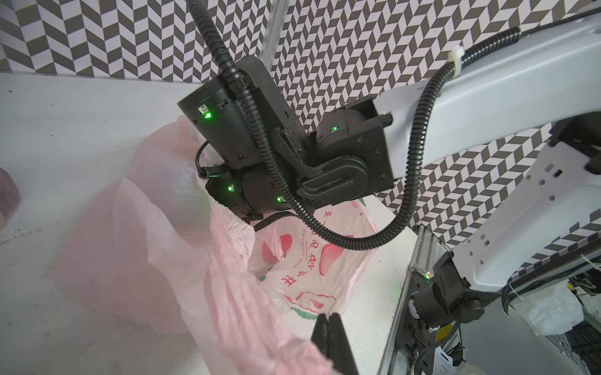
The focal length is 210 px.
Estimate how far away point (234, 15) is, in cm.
55.5
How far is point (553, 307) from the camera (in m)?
0.559
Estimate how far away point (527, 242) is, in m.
0.247
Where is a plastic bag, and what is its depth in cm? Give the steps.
Location: (549, 309)
Edges: (540, 290), (557, 334)
Apparent size = √((557 − 540)² + (334 − 290)²) = 47 px
Actual size ≈ 12.2 cm
Depth = focal length × actual size / apparent size = 210 × 12.2 / 47 = 54.5 cm
